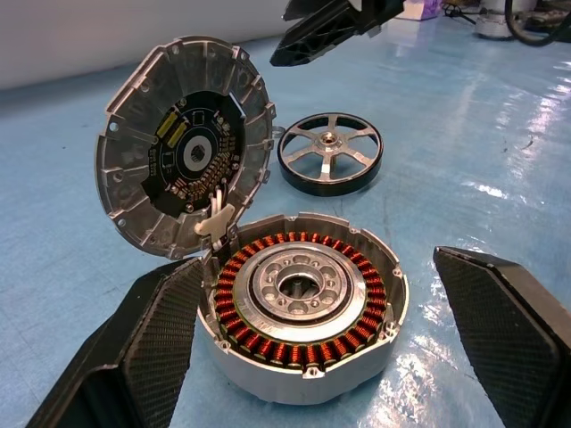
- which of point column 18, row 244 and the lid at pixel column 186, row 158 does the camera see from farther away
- Point column 18, row 244.
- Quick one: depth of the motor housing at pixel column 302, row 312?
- 0.141 m.
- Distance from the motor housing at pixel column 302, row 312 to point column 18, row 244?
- 0.174 m.
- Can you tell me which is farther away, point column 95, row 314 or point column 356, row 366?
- Point column 95, row 314.
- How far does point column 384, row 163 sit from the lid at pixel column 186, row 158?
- 0.194 m.
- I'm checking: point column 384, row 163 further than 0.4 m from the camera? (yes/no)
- No.
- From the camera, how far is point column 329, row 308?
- 0.139 m.
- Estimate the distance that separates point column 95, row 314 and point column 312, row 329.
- 0.106 m.
